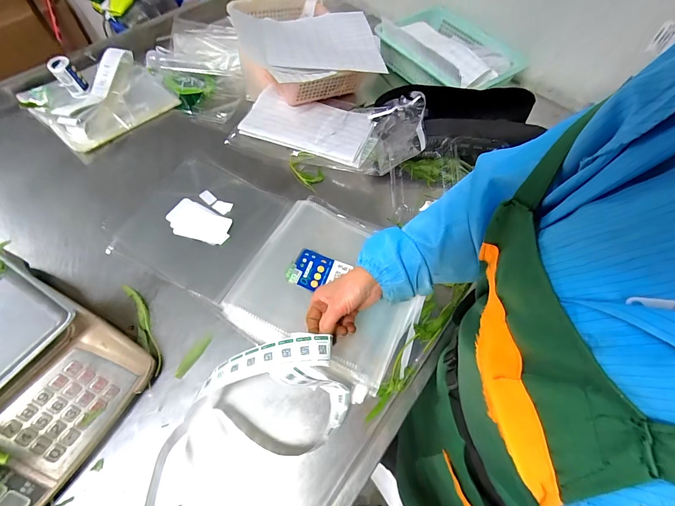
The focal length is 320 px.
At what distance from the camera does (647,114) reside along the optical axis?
18.7cm

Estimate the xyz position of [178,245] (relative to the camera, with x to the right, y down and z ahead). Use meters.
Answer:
(-0.310, -0.015, 0.630)

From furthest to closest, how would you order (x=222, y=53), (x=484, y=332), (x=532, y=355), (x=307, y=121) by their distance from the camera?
(x=222, y=53) > (x=307, y=121) > (x=484, y=332) > (x=532, y=355)

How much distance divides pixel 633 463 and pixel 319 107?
93.6 cm

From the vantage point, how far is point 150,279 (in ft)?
1.915

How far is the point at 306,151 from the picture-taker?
31.09 inches

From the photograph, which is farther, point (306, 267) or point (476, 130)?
point (476, 130)

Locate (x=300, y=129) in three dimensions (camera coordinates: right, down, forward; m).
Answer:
(-0.095, -0.321, 0.834)

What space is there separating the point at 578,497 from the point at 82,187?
35.98 inches

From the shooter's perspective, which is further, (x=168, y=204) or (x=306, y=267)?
(x=168, y=204)

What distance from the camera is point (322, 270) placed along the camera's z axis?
599 millimetres

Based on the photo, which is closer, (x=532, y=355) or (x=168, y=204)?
(x=532, y=355)

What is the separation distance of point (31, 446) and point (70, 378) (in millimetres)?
84

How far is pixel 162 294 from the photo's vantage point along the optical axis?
0.574 m

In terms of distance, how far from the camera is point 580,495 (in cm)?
18.1

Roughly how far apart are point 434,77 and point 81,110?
35.94 inches

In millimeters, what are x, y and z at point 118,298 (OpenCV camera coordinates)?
(-393, 82, 579)

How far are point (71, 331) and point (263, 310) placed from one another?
0.268m

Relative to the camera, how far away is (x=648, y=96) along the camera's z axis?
0.186 m

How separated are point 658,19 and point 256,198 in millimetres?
1073

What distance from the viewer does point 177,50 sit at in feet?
3.390

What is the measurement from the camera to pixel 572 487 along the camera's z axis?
0.612 ft

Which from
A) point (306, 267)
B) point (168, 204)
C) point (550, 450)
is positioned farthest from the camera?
point (168, 204)
